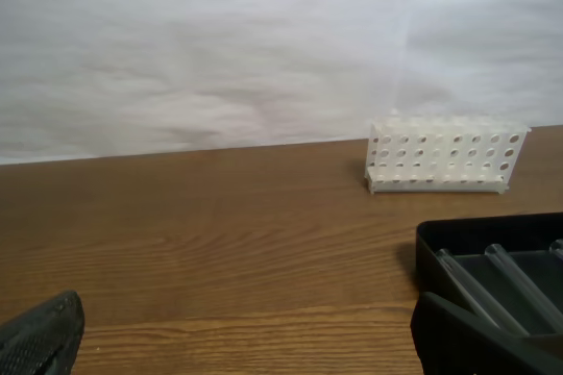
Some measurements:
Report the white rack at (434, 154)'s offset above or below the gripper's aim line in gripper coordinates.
Down by 8.7 centimetres
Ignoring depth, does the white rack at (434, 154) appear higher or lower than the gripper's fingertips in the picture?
Higher
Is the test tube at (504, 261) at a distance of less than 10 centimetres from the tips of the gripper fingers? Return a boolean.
False
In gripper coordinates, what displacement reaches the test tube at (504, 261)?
Right by 24.5 centimetres / down by 14.0 centimetres / forward by 21.1 centimetres
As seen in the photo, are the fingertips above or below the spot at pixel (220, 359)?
Above
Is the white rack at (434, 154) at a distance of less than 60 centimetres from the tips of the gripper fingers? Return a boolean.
True
